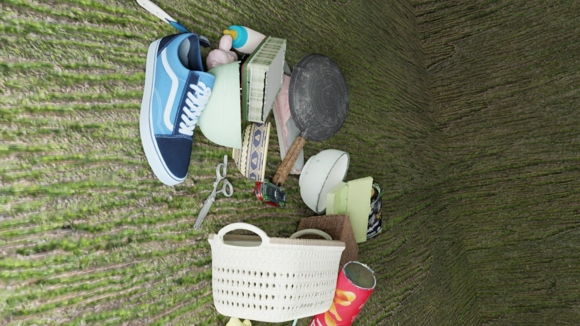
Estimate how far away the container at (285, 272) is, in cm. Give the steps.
Endpoints: (211, 271), (339, 271)
Real size ~ 21.4 cm
Size in the image = 339 - 211 = 128 px
Focal length ~ 520 px
Distance from the camera = focal length * real size / size in the image = 520 * 21.4 / 128 = 86.9 cm
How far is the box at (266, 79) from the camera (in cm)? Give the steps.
Endpoints: (268, 36), (254, 122)
Real size ~ 16.8 cm
Size in the image = sqrt((268 - 254)**2 + (122 - 36)**2) = 87 px
Distance from the camera = focal length * real size / size in the image = 520 * 16.8 / 87 = 100.4 cm
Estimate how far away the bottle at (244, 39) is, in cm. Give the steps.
Endpoints: (223, 31), (257, 46)
Real size ~ 7.7 cm
Size in the image = sqrt((257 - 223)**2 + (46 - 31)**2) = 37 px
Distance from the camera = focal length * real size / size in the image = 520 * 7.7 / 37 = 108.2 cm
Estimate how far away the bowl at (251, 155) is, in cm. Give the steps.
Endpoints: (254, 122), (247, 178)
Real size ~ 10.4 cm
Size in the image = sqrt((254 - 247)**2 + (178 - 122)**2) = 56 px
Distance from the camera = focal length * real size / size in the image = 520 * 10.4 / 56 = 96.6 cm
